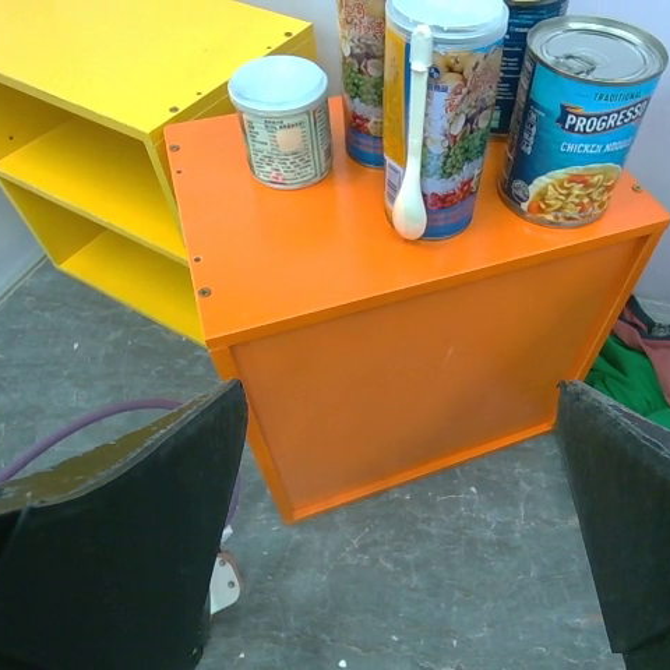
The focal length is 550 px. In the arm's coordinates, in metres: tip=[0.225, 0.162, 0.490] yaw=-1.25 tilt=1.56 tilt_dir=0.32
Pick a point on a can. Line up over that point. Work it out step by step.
Can: at (591, 73)
Where the gripper would land: (394, 663)
Gap right in the picture ≈ 0.114 m
Gap up in the picture ≈ 0.241 m
Picture right, in the arm's axes = (cos(yaw), sin(yaw)) = (cos(-1.25), sin(-1.25)) = (0.315, -0.949)
Picture up, in the arm's axes = (-sin(yaw), cos(yaw)) = (0.949, 0.315)
Move = gap right · picture right + gap up · picture up = 0.114 · (0.315, -0.949) + 0.241 · (0.949, 0.315) = (0.265, -0.032) m
Goal = tip + move = (0.225, 0.162) + (0.265, -0.032) = (0.490, 0.130) m
Distance to move = √(0.265² + (-0.032)²) = 0.267 m
Lined up before moving (within 0.02 m)? 0.267 ≥ 0.02, so no
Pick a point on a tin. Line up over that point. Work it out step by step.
Tin: at (528, 20)
Where the gripper would land: (394, 663)
Gap right in the picture ≈ 0.091 m
Gap up in the picture ≈ 0.330 m
Picture right, in the arm's axes = (cos(yaw), sin(yaw)) = (cos(-1.25), sin(-1.25)) = (0.315, -0.949)
Picture up, in the arm's axes = (-sin(yaw), cos(yaw)) = (0.949, 0.315)
Move = gap right · picture right + gap up · picture up = 0.091 · (0.315, -0.949) + 0.330 · (0.949, 0.315) = (0.342, 0.018) m
Goal = tip + move = (0.225, 0.162) + (0.342, 0.018) = (0.567, 0.180) m
Distance to move = √(0.342² + 0.018²) = 0.342 m
Lined up before moving (within 0.02 m)? 0.342 ≥ 0.02, so no
